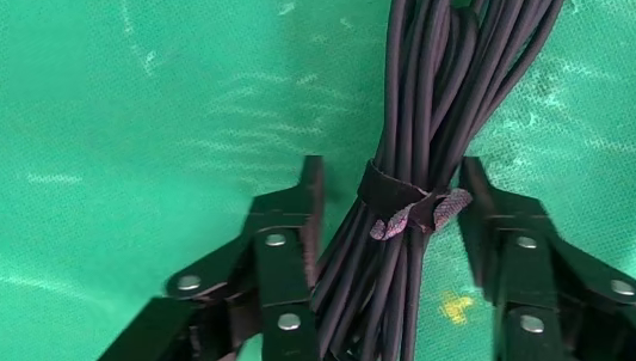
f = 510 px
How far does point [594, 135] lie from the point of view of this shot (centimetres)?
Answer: 16.2
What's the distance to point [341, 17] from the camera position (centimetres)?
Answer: 16.0
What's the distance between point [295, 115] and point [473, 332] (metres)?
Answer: 0.099
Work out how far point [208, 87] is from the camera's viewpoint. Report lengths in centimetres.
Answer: 17.3
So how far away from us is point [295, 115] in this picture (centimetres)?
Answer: 17.1
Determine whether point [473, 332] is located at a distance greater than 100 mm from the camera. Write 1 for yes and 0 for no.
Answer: 1
